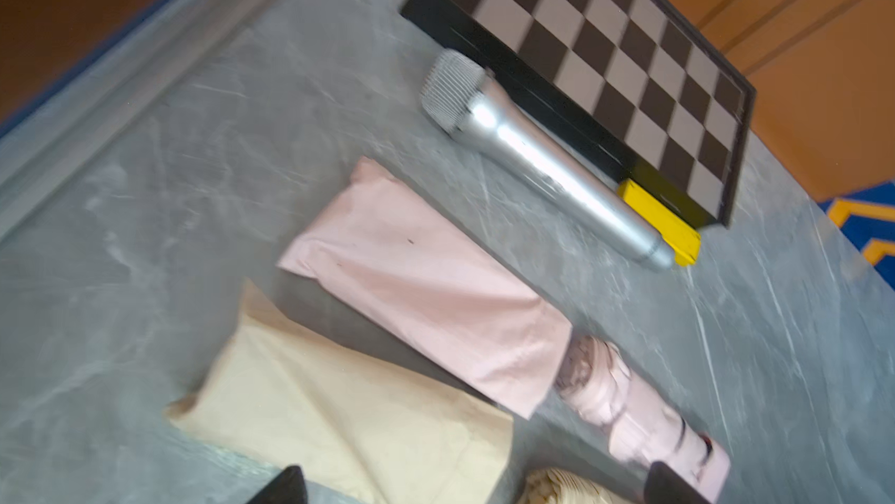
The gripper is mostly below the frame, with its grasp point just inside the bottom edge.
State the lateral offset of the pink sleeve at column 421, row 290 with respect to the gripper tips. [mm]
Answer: Left 36 millimeters
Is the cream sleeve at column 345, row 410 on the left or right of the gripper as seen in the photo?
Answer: Left
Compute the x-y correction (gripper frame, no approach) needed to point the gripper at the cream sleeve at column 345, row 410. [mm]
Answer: Left 68 millimeters; down 49 millimeters
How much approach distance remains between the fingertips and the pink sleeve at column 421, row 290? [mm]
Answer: 137 millimeters
